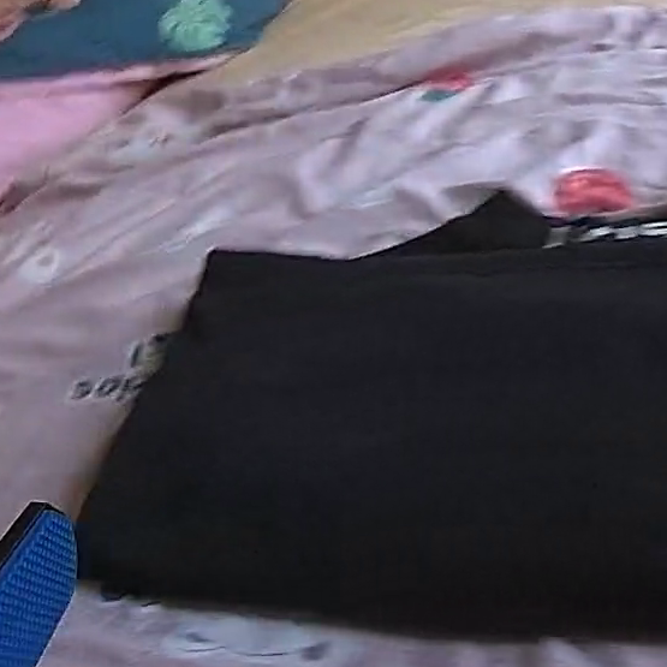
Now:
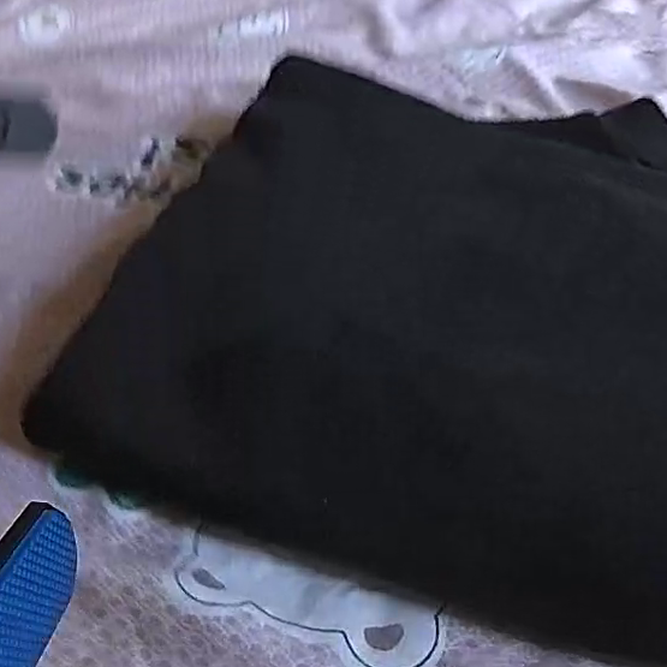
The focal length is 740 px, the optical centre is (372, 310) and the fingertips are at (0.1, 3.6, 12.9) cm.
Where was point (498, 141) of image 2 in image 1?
[372, 271]
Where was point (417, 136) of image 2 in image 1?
[311, 288]
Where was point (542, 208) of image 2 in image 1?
[402, 317]
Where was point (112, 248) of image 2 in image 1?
[118, 432]
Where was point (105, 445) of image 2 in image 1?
[122, 569]
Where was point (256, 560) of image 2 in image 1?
[231, 620]
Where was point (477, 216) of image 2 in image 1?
[357, 339]
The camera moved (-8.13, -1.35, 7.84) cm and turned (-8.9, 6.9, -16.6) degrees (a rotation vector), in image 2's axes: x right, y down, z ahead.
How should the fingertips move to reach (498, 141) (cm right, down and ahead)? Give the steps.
Match in image 1: (372, 271)
Lens distortion: small
With the camera's turn undone = (372, 271) rotated by (8.9, -6.9, 16.6) degrees = (311, 143)
Parallax in x = 311 - 498 = -187 px
Pixels from centre = 311 - 372 = -61 px
Depth = (focal length × move right - pixels from centre × move ahead) / parallax = (740 × (-8.13) - (-61) × 7.84) / (-187) = (-6016.2 - (-478.24)) / (-187) = -5537.96 / (-187) = 29.6 cm
Right of the camera ≈ 5.2 cm
Down from the camera ≈ -7.0 cm
From the fingertips = (right, down, depth) - fingertips = (5.2, -7.0, 29.6) - (0.1, 3.6, 12.9) = (5.1, -10.6, 16.7) cm
Between the fingers? no
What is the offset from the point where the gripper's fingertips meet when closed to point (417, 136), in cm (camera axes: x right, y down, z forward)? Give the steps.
Match in image 1: (311, 288)
Lens distortion: small
With the camera's turn undone = (311, 288) rotated by (8.9, -6.9, 16.6) degrees = (245, 141)
Parallax in x = 245 - 417 = -172 px
Pixels from centre = 245 - 372 = -127 px
Depth = (focal length × move right - pixels from centre × move ahead) / parallax = (740 × (-8.13) - (-127) × 7.84) / (-172) = (-6016.2 - (-995.68)) / (-172) = -5020.52 / (-172) = 29.2 cm
Right of the camera = (x - centre x) × depth / focal length = (417 - 372) × 29.2 / 740 = 1.8 cm
Down from the camera = (y - centre y) × depth / focal length = (136 - 310) × 29.2 / 740 = -6.9 cm
From the fingertips = (right, down, depth) - fingertips = (1.8, -6.9, 29.2) - (0.1, 3.6, 12.9) = (1.7, -10.5, 16.3) cm
Between the fingers? no
